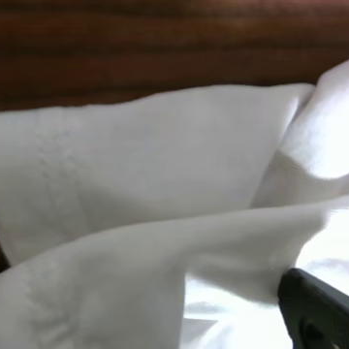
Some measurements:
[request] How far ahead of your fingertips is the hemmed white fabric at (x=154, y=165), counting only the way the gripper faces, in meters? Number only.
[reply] 0.009
